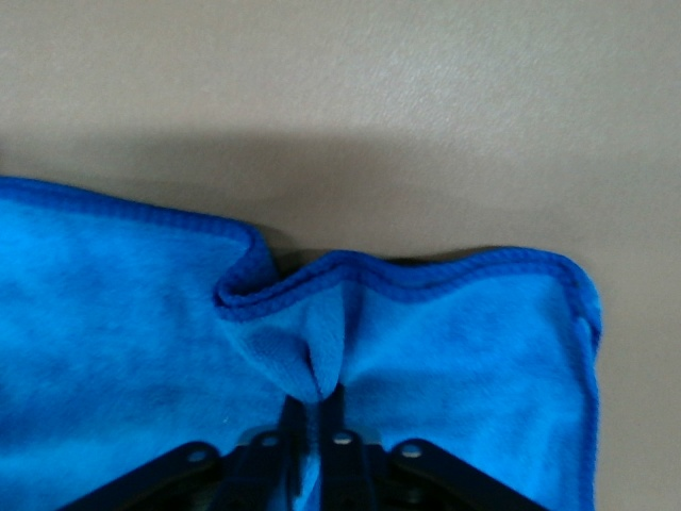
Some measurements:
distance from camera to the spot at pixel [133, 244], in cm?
Close to 13.9 centimetres.

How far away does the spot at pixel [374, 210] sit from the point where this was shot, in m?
Roughly 0.140 metres from the viewpoint.

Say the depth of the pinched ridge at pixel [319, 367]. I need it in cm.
13.7 centimetres from the camera.

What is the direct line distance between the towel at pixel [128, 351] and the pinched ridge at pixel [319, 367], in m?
Estimated: 0.072 metres.

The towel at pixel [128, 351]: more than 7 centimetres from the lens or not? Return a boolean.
true

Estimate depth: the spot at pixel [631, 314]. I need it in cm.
I'd estimate 14.9 centimetres.

